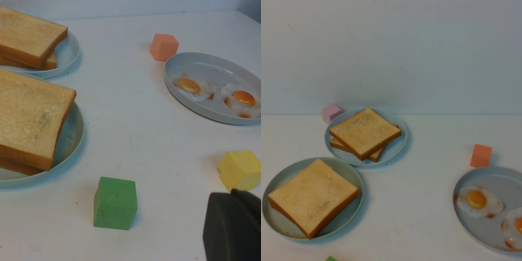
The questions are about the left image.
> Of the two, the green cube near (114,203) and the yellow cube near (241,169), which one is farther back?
yellow cube
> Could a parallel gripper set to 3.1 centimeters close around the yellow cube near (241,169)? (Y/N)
N
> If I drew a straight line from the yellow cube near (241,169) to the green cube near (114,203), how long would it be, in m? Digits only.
0.161
